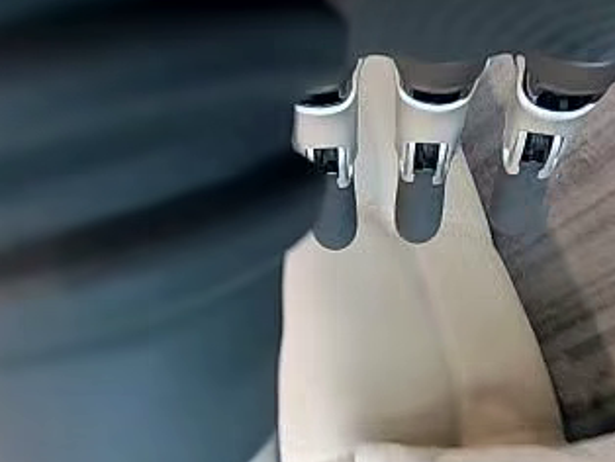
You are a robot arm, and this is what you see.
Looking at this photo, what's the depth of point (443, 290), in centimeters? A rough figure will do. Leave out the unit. 47
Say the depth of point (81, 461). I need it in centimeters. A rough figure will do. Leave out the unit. 6
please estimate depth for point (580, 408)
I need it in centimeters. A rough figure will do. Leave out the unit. 49
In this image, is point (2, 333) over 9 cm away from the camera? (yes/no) No.
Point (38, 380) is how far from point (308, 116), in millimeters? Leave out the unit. 103
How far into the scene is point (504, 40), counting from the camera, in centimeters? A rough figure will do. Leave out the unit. 8
